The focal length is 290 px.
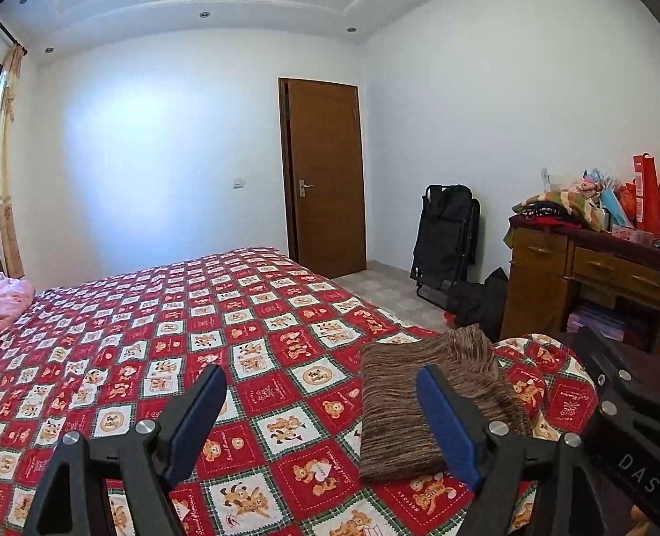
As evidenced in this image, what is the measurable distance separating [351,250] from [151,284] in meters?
2.141

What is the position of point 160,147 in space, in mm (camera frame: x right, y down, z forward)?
(-1280, -958, 1843)

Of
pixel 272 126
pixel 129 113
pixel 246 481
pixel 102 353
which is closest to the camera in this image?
pixel 246 481

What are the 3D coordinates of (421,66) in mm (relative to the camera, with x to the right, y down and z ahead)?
(741, -1620, 1847)

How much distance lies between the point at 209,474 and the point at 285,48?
9.690 ft

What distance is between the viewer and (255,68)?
6.722 feet

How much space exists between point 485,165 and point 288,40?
2.060 meters

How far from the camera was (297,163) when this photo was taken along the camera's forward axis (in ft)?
7.937

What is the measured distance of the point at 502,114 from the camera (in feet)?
4.607

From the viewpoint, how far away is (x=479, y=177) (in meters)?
1.704

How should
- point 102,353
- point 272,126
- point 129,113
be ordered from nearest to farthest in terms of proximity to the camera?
point 102,353
point 129,113
point 272,126

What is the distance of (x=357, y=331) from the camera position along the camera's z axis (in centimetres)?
58.3

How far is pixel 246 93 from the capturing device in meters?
2.079

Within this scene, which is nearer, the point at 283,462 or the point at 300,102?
the point at 283,462

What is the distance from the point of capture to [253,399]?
0.387 metres

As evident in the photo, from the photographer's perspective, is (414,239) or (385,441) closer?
(385,441)

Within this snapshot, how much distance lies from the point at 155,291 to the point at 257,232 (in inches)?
62.89

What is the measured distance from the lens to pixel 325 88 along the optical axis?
2.366 metres

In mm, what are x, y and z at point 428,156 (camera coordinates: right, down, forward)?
(766, -869, 2069)

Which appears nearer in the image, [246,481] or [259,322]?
[246,481]

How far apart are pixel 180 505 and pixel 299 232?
8.020 ft

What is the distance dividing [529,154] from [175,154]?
2433 millimetres

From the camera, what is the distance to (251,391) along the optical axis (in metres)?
0.406
